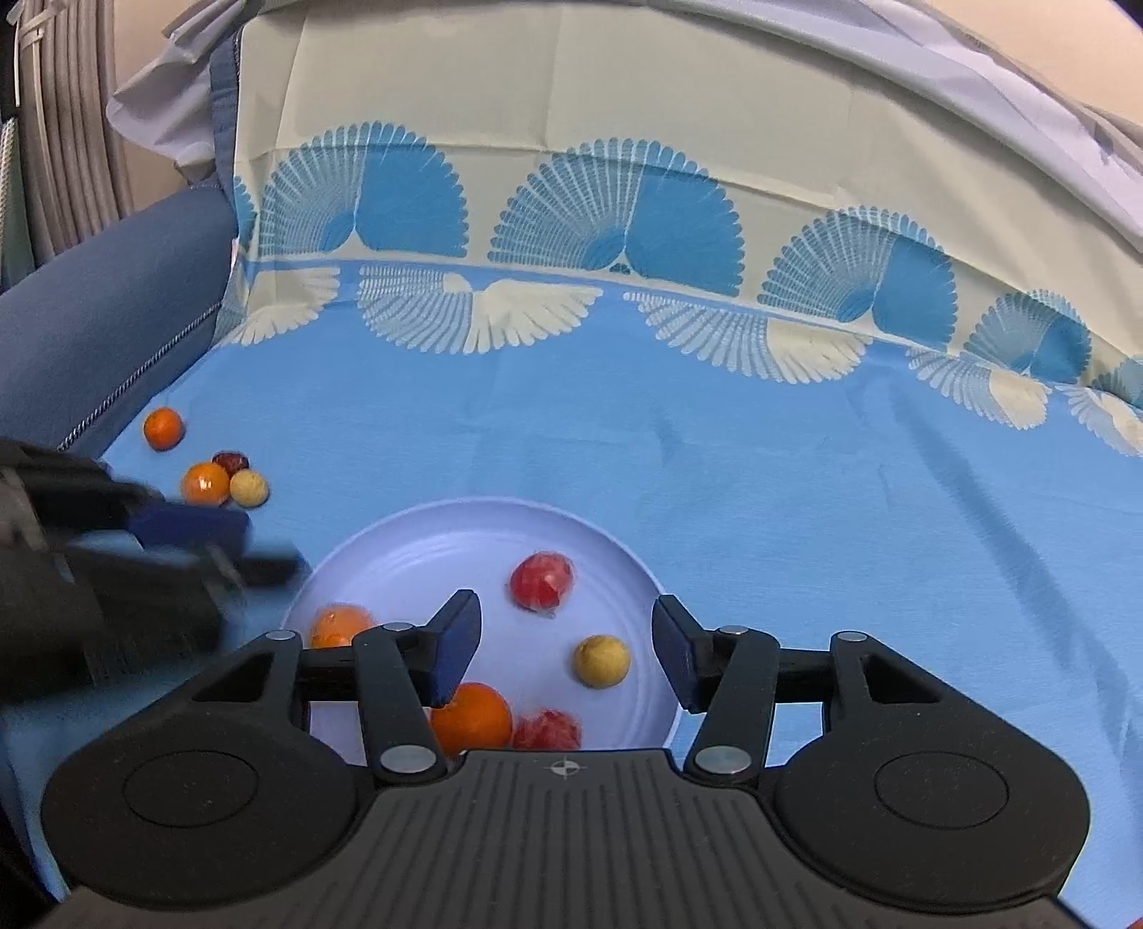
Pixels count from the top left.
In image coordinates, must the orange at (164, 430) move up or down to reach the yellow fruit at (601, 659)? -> down
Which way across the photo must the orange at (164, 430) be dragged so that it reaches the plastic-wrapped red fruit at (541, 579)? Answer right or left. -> right
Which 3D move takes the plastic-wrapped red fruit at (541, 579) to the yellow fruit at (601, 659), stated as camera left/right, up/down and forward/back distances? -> 2.9 centimeters right, 3.3 centimeters down, 3.1 centimeters back
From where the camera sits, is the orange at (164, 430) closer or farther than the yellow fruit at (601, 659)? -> farther
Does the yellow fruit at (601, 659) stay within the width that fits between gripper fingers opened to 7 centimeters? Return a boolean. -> true
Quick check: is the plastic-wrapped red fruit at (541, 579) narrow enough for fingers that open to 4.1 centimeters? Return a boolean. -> true
